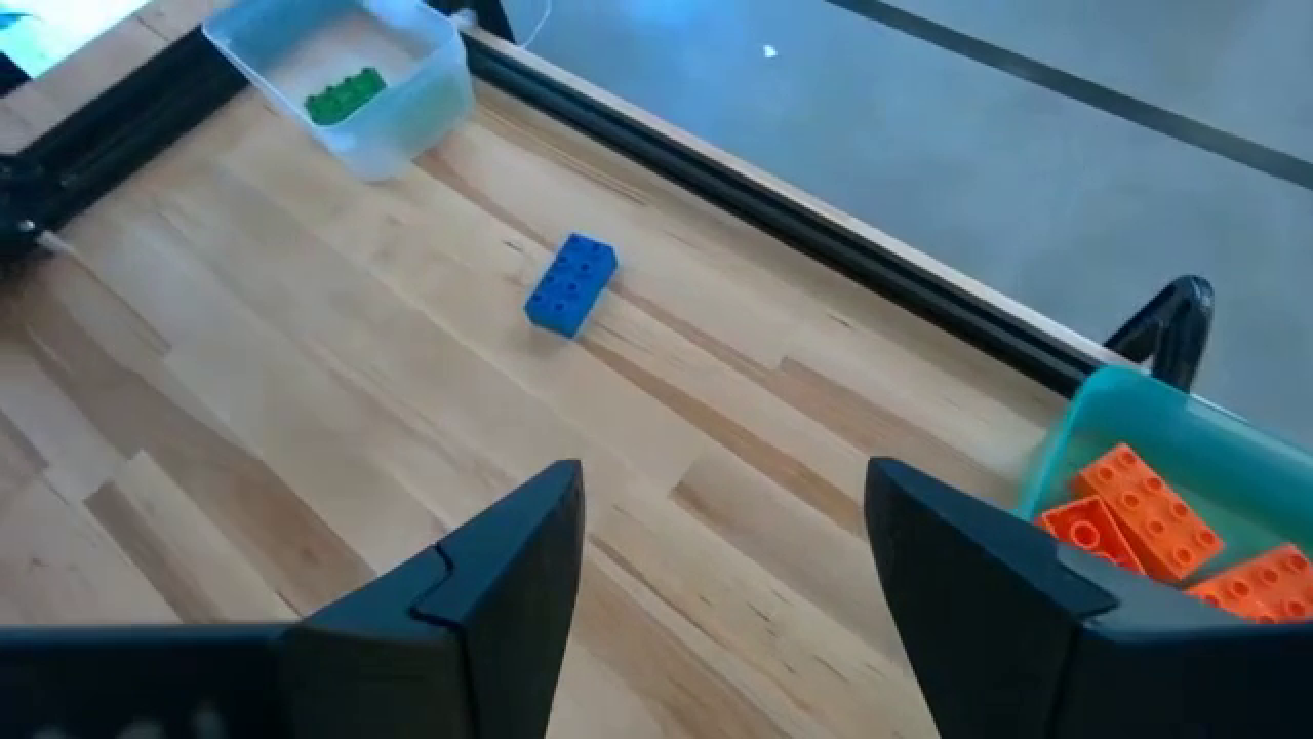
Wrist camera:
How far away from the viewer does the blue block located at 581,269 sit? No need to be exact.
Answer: 436 millimetres
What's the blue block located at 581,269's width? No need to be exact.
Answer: 36 millimetres
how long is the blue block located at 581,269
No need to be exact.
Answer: 67 millimetres
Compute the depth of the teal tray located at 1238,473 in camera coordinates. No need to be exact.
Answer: 333 millimetres
